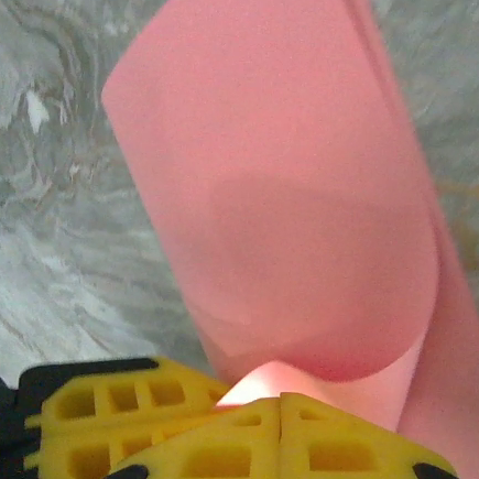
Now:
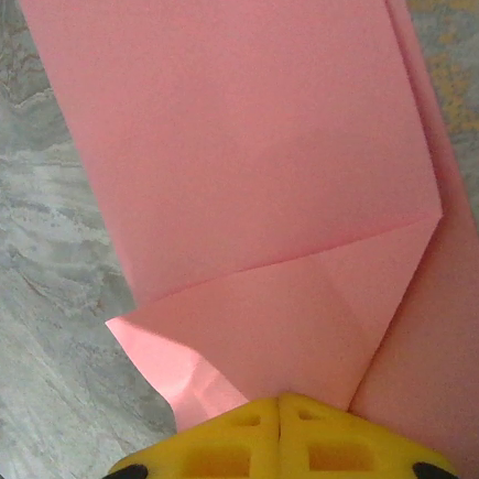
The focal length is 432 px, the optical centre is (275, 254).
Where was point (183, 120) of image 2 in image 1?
[259, 231]
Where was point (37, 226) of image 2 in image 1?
[109, 292]
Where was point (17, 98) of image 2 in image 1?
[97, 190]
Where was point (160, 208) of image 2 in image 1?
[234, 292]
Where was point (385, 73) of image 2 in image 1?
[421, 225]
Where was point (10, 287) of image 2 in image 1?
[72, 340]
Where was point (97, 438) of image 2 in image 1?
hidden
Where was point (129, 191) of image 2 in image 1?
[206, 275]
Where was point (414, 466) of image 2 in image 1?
on the gripper
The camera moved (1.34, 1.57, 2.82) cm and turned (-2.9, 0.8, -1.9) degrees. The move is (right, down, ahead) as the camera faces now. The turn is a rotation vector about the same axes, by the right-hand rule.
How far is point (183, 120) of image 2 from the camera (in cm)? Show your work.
In image 1: (259, 231)
Lens distortion: small
Corrected for the turn = (259, 231) rotated by (2.9, -0.8, 1.9) degrees = (254, 208)
Disparity in y = 208 − 120 = 88 px
Pixels from centre = 208 − 254 = -46 px
Depth = (focal length × move down − pixels from centre × move ahead) / disparity = (432 × 1.57 − (-46) × 2.82) / 88 = (678.24 − (-129.72)) / 88 = 807.96 / 88 = 9.2 cm
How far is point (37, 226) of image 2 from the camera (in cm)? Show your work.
In image 1: (109, 292)
Lens distortion: small
Corrected for the turn = (109, 292) rotated by (2.9, -0.8, 1.9) degrees = (102, 265)
Disparity in x = 102 − 37 = 65 px
Pixels from centre = 102 − 275 = -173 px
Depth = (focal length × move right − pixels from centre × move ahead) / disparity = (432 × 1.34 − (-173) × 2.82) / 65 = (578.88 − (-487.86)) / 65 = 1066.74 / 65 = 16.4 cm
